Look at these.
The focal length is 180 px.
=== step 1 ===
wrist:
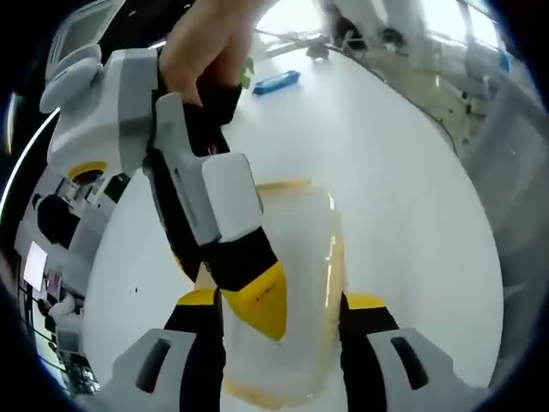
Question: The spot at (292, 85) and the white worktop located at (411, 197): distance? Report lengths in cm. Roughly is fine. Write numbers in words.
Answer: Fifty-five centimetres

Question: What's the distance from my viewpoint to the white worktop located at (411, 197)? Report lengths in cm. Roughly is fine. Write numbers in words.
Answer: Eighteen centimetres

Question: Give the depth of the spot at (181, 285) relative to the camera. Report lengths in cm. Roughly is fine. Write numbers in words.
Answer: Twenty-three centimetres

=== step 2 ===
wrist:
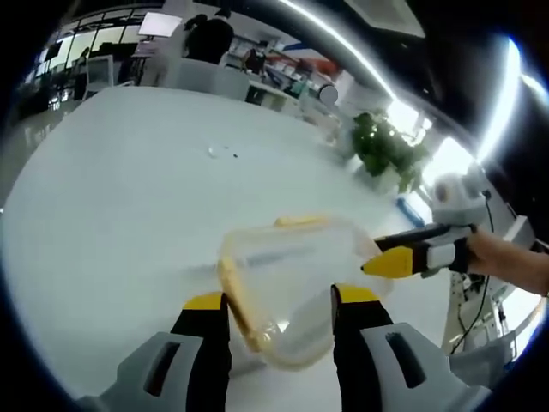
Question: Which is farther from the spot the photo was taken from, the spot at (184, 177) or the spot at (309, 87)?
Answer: The spot at (309, 87)

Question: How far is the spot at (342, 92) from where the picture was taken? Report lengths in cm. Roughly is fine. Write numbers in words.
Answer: Four hundred sixty-nine centimetres

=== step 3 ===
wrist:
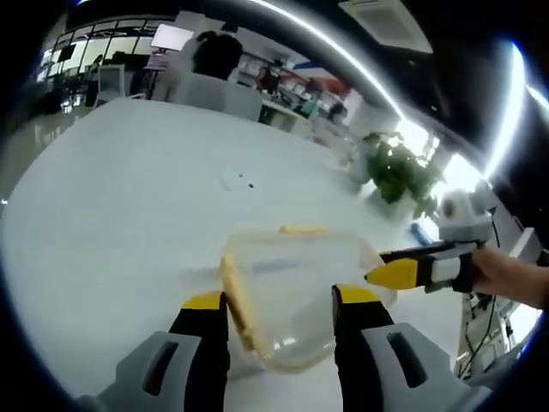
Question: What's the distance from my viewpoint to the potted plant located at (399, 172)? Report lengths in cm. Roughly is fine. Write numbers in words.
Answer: Fifty-four centimetres

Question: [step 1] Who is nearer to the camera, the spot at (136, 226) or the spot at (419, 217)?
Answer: The spot at (419, 217)

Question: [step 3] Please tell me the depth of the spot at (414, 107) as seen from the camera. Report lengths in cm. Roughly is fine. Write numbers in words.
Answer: Three hundred thirty-one centimetres

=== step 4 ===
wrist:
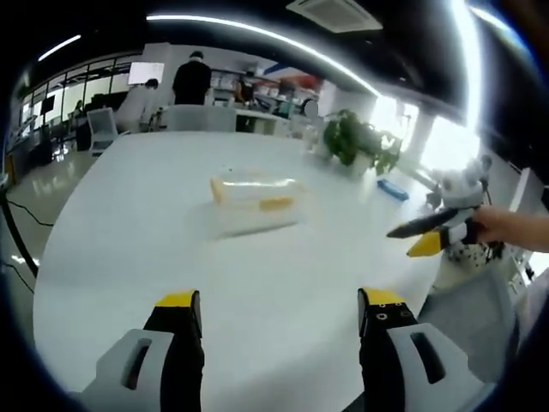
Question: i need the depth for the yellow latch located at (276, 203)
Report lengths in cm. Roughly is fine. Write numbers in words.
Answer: Thirty-one centimetres

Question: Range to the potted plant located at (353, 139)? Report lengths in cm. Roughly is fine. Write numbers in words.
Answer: Seventy centimetres

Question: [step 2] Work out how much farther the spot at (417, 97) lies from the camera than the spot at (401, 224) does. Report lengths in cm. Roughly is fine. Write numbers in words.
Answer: Two hundred fifty-six centimetres

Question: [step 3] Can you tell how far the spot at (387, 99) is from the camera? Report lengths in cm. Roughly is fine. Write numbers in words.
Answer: Three hundred sixty-seven centimetres

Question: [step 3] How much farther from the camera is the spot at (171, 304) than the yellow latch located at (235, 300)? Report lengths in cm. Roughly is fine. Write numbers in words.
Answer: Three centimetres

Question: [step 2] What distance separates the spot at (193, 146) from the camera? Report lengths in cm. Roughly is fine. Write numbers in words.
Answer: Thirty-two centimetres

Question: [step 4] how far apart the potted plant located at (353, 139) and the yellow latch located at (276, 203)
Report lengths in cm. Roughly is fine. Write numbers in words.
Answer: Fifty-nine centimetres

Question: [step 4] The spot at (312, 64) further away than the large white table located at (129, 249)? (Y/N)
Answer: Y

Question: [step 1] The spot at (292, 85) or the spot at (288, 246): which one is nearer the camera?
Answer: The spot at (288, 246)

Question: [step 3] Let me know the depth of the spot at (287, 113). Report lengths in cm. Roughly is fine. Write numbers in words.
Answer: Two hundred seventy-two centimetres

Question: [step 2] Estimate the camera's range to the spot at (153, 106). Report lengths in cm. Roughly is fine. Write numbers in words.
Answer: Thirty-nine centimetres

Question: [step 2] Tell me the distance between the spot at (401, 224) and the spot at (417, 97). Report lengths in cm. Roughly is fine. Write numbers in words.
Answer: Five hundred three centimetres

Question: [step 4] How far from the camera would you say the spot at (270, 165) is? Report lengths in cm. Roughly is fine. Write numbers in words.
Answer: Sixty-five centimetres

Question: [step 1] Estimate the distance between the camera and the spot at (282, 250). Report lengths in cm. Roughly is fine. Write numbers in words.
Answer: Twenty-one centimetres

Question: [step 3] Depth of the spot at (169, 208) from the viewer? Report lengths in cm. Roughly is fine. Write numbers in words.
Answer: Twenty-one centimetres

